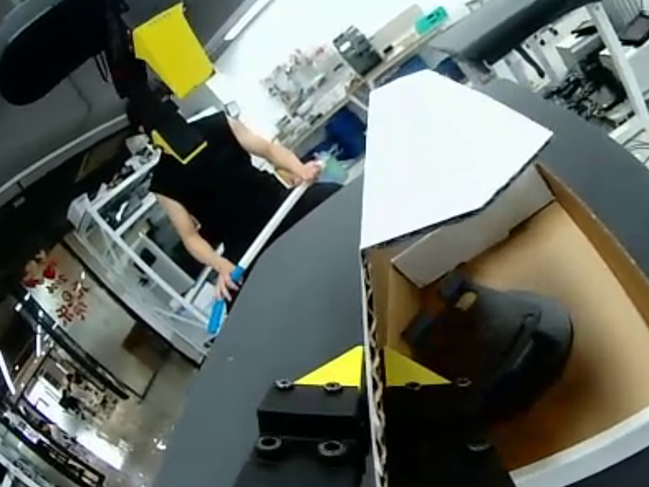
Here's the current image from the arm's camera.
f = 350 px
nearer the camera, pixel 98,86 or pixel 257,348 - Pixel 257,348.
spatial distance pixel 626,42 to pixel 580,467 - 1.78m.
depth at pixel 525,7 - 0.83m.
camera-to-pixel 626,42 distance - 0.92m.
